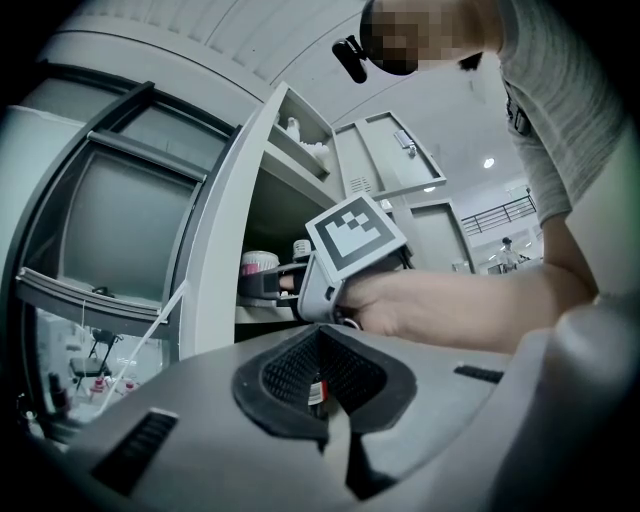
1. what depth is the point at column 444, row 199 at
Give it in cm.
Roughly 28.7 cm from the viewpoint.
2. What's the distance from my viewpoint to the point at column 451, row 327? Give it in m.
Close to 0.077 m.
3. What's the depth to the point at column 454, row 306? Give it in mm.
Roughly 80 mm from the viewpoint.
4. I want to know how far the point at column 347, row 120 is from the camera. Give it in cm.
Roughly 124.9 cm.
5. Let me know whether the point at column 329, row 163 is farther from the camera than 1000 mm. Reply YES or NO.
NO
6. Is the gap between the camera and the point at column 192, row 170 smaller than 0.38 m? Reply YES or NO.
NO
